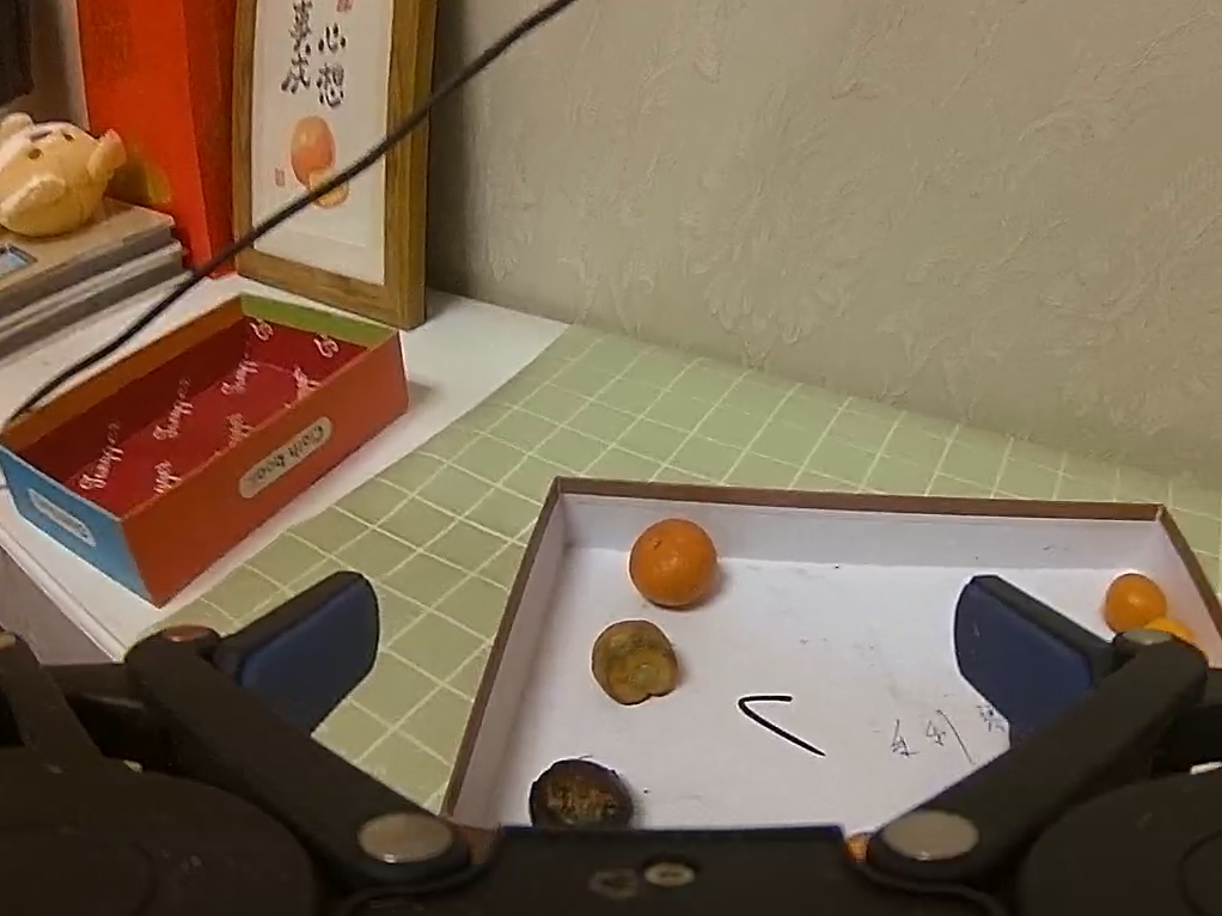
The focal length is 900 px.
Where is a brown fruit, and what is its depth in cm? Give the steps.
Position in the image: (636, 661)
Edges: (592, 675), (674, 647)
Size in pixels = sqrt((674 - 592)^2 + (675 - 647)^2) = 87 px
True size: about 3.8 cm
Depth = focal length * true size / size in pixels = 900 * 3.8 / 87 = 39.3 cm
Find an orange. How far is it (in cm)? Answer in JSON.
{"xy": [672, 562], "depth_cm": 42.0}
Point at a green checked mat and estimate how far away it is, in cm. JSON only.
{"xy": [694, 422], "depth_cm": 58.1}
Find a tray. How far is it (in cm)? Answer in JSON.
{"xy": [1166, 542], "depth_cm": 41.8}
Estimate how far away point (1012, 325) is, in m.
0.565
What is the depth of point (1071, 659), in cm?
10.1
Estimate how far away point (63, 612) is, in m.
0.411
